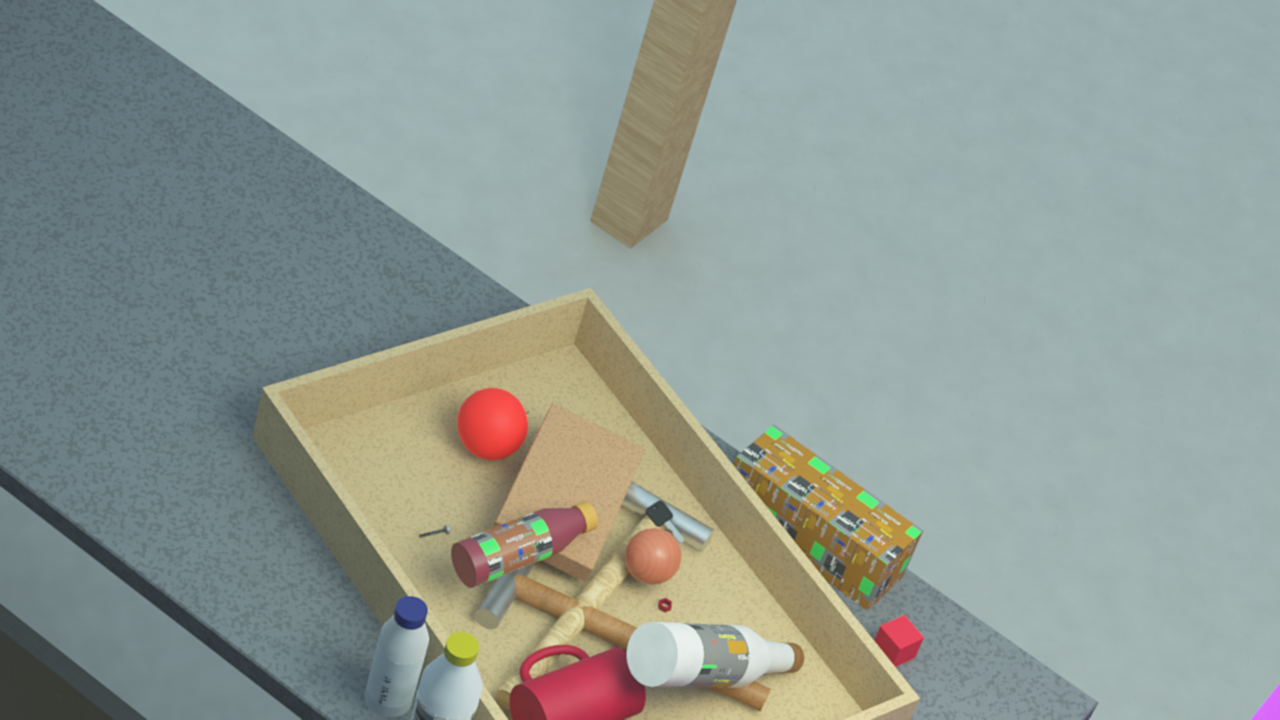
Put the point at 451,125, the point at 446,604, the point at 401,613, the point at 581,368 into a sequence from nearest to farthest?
the point at 401,613 → the point at 446,604 → the point at 581,368 → the point at 451,125

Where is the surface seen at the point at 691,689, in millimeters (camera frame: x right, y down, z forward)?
(51, 324, 2941)

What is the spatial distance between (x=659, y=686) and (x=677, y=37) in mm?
1757

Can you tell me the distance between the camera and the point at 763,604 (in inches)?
119.69

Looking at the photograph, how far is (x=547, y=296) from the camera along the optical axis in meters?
4.667

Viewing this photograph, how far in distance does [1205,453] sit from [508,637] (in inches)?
82.33

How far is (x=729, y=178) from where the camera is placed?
195.35 inches

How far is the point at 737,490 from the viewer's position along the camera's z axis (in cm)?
305.2

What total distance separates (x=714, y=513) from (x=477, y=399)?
0.274 meters

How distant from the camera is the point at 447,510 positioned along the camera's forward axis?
9.952 feet

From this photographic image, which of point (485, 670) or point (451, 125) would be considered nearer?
point (485, 670)

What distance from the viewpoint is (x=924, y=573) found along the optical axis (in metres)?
4.434

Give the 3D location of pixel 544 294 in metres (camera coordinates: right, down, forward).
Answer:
(-0.149, -0.102, 4.669)

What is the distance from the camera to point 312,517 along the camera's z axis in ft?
9.776

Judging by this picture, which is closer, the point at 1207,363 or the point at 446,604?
the point at 446,604

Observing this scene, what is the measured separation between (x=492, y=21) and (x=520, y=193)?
428mm

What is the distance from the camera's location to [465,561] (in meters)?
2.894

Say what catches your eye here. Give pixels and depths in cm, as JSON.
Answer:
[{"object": "box", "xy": [830, 517], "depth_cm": 304.4}]
